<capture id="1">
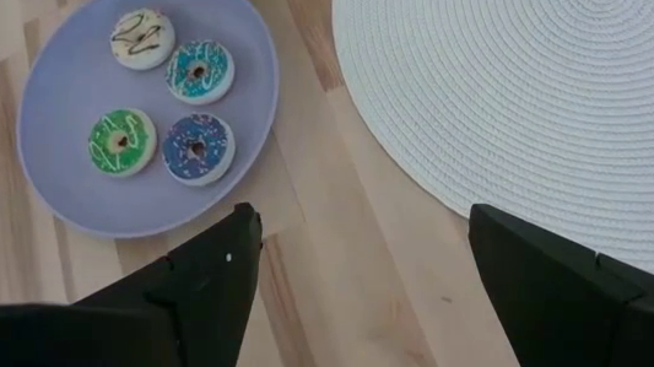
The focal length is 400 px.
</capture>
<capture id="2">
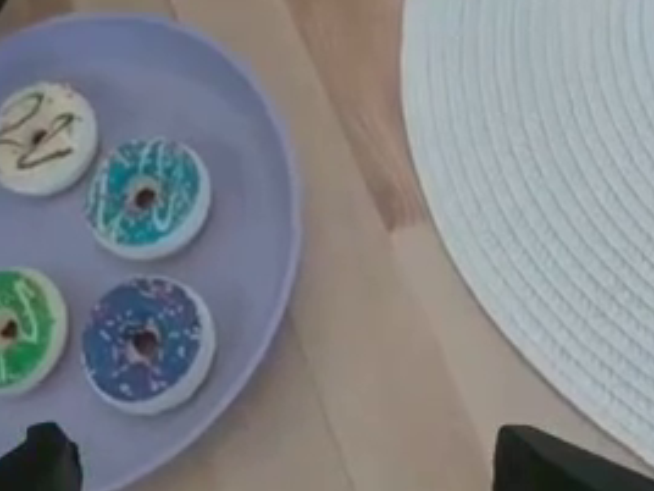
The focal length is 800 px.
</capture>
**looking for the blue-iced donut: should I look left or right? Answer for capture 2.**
left

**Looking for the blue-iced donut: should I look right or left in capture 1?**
left

